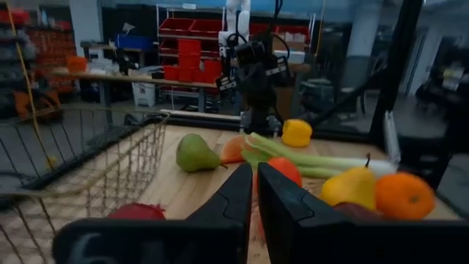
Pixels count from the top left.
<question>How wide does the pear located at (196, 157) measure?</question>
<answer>0.07 metres</answer>
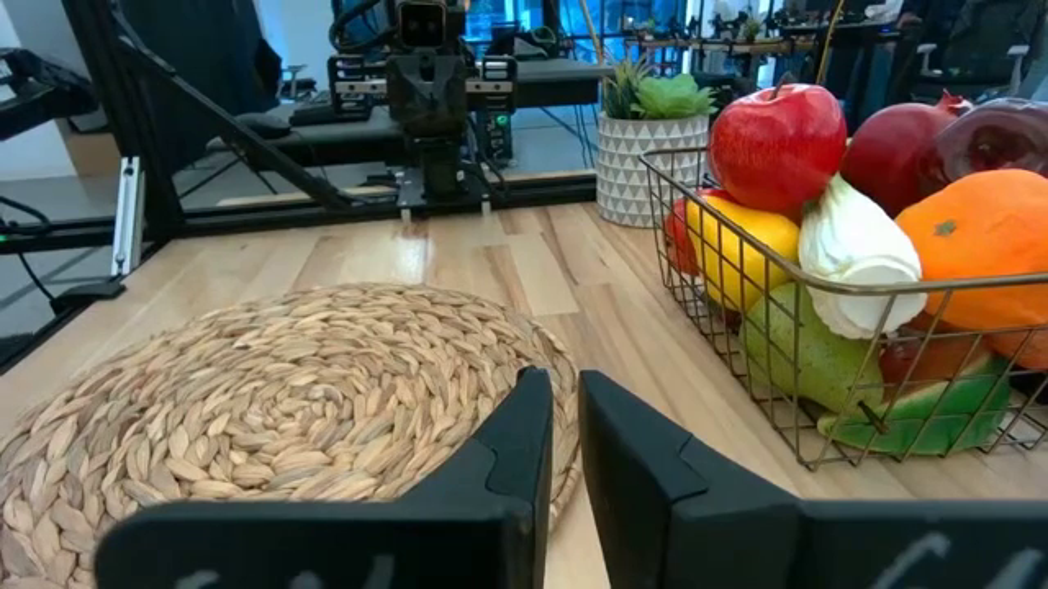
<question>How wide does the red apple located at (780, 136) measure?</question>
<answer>0.08 metres</answer>
